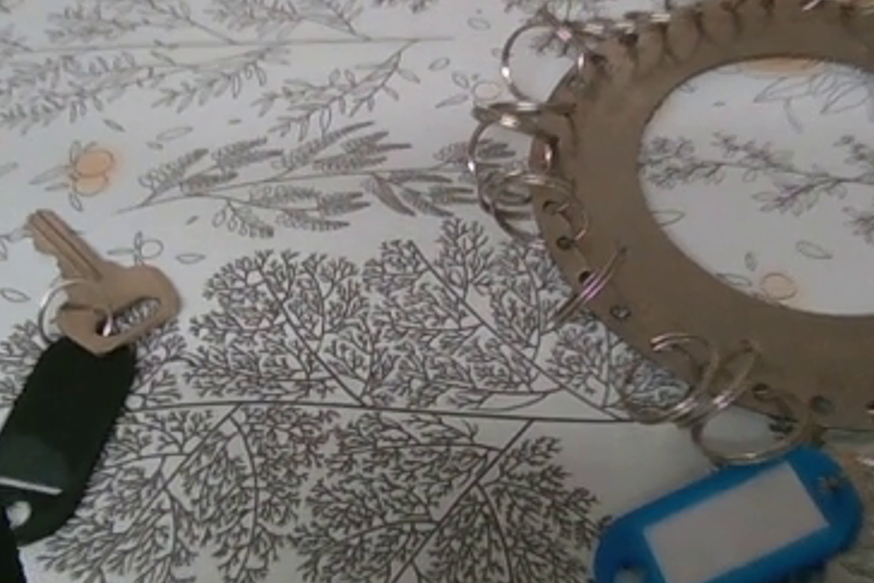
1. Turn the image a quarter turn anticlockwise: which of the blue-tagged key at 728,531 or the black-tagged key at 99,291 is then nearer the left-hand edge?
the black-tagged key
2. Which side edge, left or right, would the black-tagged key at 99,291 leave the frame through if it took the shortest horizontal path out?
left
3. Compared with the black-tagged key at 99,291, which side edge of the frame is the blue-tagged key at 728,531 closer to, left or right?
right
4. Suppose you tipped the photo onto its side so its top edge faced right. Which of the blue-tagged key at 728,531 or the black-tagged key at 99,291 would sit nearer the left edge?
the blue-tagged key
